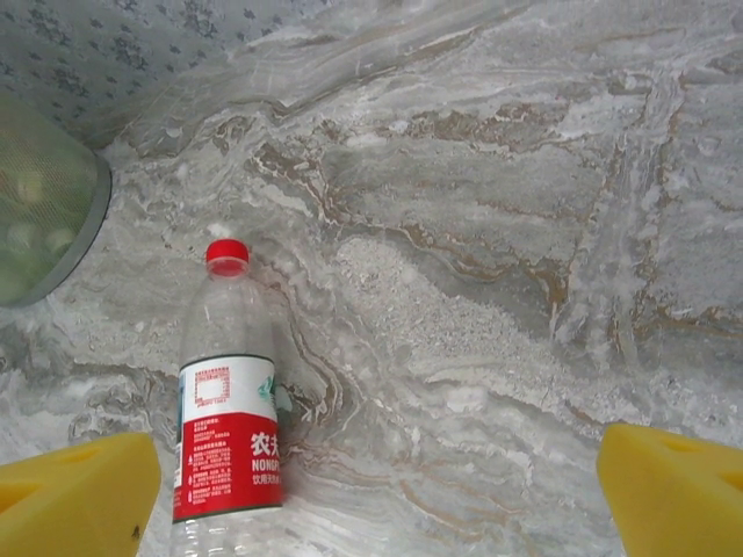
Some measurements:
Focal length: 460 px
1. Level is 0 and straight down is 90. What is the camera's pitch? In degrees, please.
56
